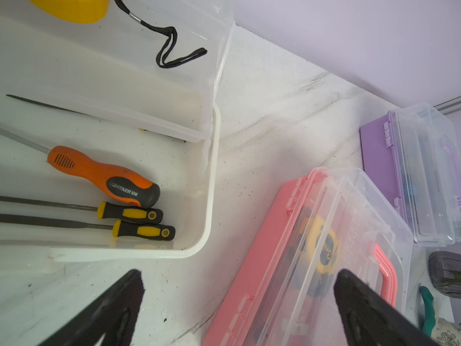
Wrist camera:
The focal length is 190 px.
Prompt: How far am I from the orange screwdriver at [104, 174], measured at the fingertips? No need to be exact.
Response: around 17 centimeters

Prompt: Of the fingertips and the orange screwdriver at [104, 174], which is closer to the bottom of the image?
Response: the fingertips

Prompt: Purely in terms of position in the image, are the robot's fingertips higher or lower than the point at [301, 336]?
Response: higher

